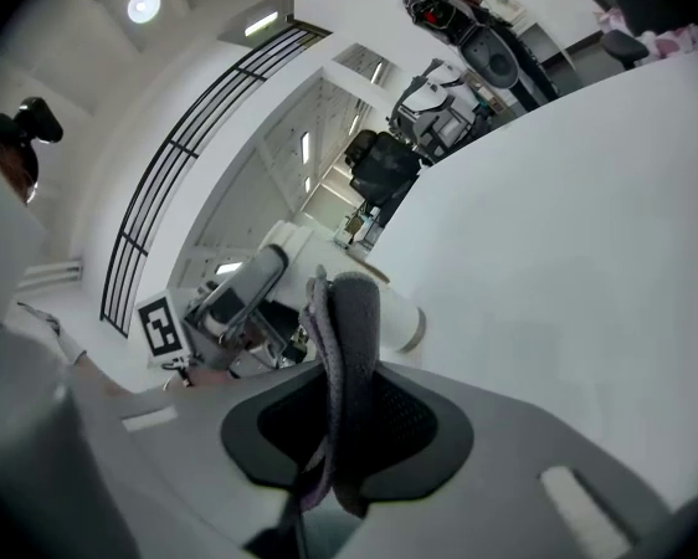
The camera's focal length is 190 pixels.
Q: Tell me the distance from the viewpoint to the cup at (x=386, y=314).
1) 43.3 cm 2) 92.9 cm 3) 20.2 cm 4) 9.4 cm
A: 3
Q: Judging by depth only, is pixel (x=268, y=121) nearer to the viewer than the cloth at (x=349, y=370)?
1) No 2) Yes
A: 1
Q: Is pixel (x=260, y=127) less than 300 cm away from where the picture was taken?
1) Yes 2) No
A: 1
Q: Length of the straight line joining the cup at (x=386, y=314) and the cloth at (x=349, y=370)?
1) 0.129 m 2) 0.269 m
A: 1
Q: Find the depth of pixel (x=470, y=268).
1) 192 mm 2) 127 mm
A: 1
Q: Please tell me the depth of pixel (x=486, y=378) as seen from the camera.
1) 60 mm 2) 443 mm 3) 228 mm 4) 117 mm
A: 4
